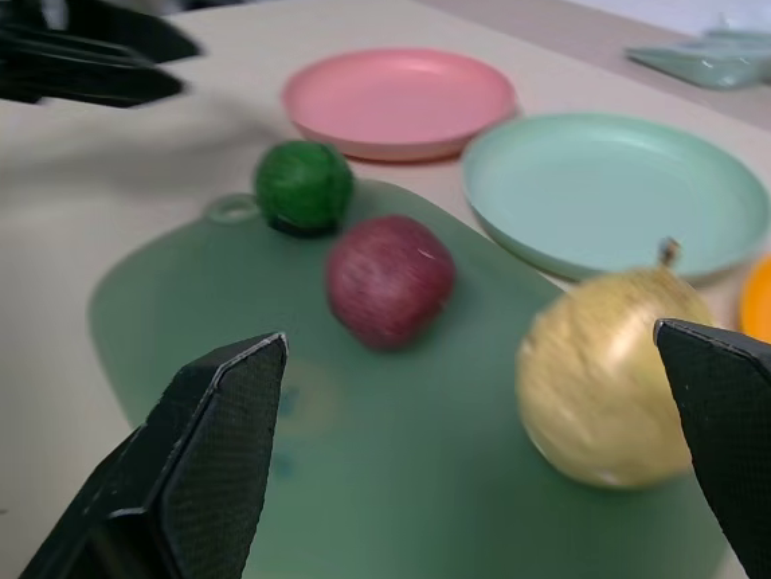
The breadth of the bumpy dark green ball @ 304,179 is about 0.054 metres.
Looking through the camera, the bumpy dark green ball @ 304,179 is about 0.289 metres away.
